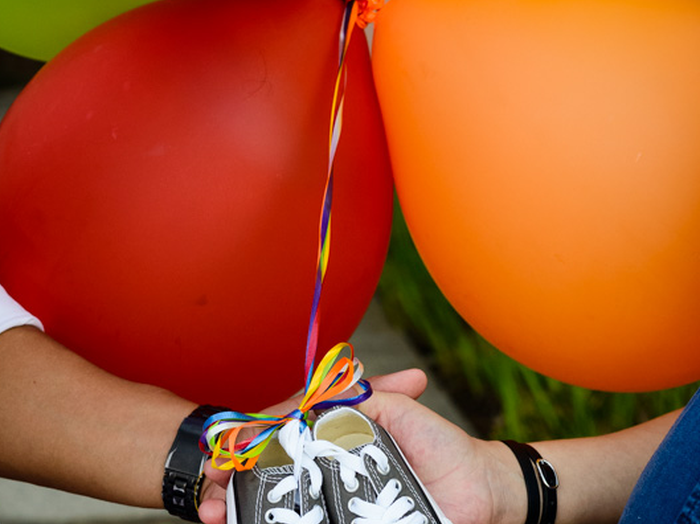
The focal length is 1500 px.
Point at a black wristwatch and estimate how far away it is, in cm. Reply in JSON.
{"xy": [187, 465], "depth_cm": 83.6}
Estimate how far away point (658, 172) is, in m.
0.832
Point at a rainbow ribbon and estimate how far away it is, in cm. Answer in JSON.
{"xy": [339, 363], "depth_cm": 85.9}
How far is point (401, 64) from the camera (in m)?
0.880
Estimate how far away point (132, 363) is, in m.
0.902
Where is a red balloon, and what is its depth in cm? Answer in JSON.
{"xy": [191, 193], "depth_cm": 86.7}
